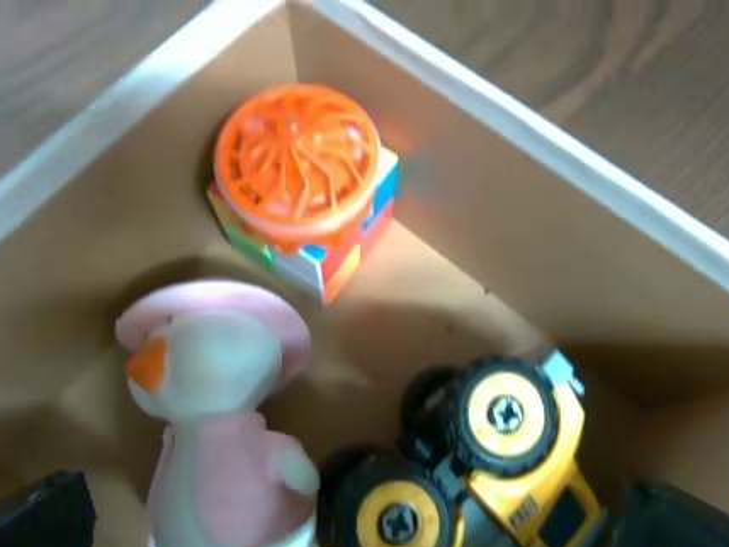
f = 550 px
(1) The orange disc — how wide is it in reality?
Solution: 49 mm.
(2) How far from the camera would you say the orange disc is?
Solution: 162 mm.
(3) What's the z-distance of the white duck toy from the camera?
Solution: 173 mm.
